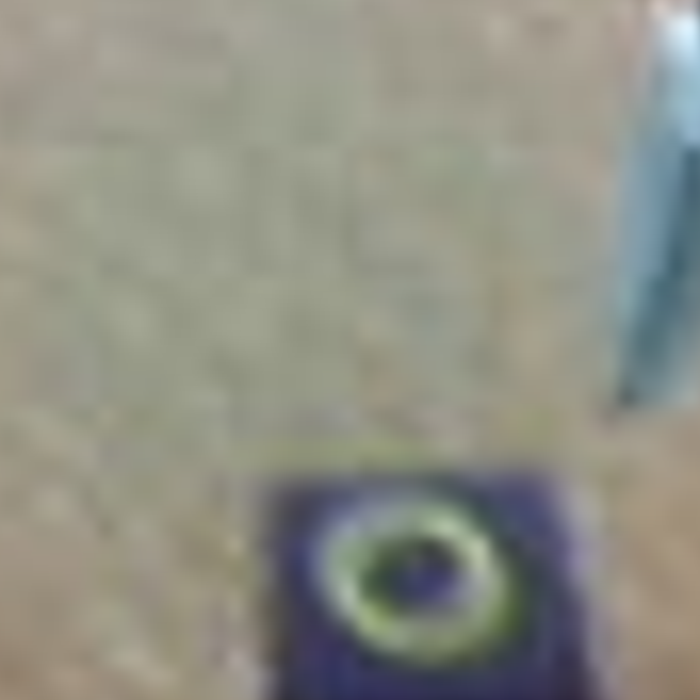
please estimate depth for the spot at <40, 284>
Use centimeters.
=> about 30 centimeters
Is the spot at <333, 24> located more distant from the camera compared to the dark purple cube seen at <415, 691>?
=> yes
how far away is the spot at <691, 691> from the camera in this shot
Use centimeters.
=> about 22 centimeters
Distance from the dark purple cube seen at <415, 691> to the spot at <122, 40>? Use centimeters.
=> about 22 centimeters
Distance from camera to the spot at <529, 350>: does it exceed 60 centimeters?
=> no
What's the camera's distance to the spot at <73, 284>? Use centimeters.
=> about 29 centimeters
